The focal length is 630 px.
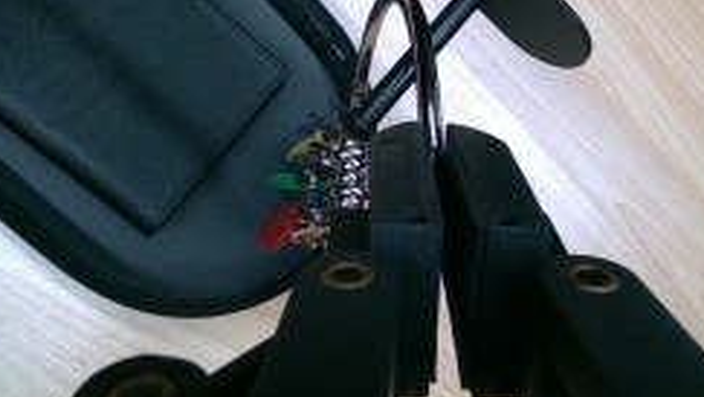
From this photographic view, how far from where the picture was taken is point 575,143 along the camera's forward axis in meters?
0.33

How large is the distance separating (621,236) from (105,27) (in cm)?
27.9

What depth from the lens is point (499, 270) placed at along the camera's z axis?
7.9 cm

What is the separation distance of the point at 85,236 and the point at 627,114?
11.00 inches

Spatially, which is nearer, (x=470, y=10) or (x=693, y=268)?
(x=470, y=10)

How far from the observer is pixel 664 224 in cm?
34.3

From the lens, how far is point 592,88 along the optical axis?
330 millimetres

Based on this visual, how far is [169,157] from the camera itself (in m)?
0.28

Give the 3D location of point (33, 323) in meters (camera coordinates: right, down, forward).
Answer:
(-0.140, 0.054, 0.287)

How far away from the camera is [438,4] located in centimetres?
31.3

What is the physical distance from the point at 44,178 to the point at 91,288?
0.05 metres

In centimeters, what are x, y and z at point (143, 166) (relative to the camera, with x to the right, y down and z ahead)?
(-8.9, -1.4, 27.3)

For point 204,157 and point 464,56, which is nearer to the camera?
point 204,157

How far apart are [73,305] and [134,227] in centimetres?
4.3

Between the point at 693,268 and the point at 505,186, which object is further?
the point at 693,268

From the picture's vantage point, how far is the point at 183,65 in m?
0.28

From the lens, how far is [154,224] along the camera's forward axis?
27.5cm
